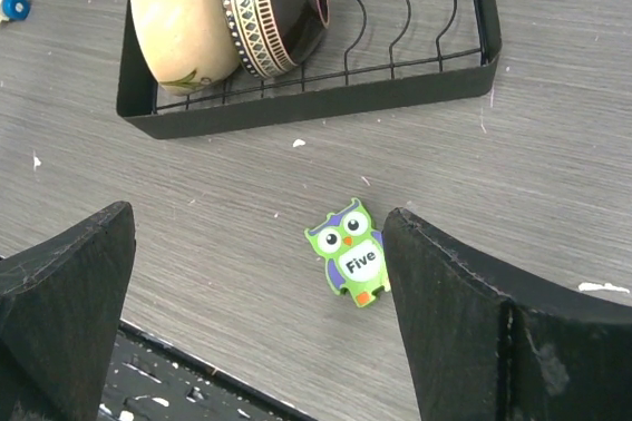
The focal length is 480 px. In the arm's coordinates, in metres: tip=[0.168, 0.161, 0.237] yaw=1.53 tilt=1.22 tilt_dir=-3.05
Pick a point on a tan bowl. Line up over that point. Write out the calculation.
Tan bowl: at (183, 31)
Going straight down, the gripper lands at: (364, 276)
Offset right in the picture ≈ -0.103 m
Offset up in the picture ≈ 0.166 m
Picture right, in the arm's axes = (cos(yaw), sin(yaw)) = (cos(1.53), sin(1.53)) = (0.041, 0.999)
Picture up, in the arm's axes = (-sin(yaw), cos(yaw)) = (-0.999, 0.041)
Move = offset right × picture right + offset up × picture up = -0.103 × (0.041, 0.999) + 0.166 × (-0.999, 0.041) = (-0.170, -0.096) m
Target = tip + move = (0.168, 0.161) + (-0.170, -0.096) = (-0.002, 0.065) m
Length of the move = √((-0.170)² + (-0.096)²) = 0.195 m
Lined up before the move (within 0.02 m)? 0.195 ≥ 0.02, so no
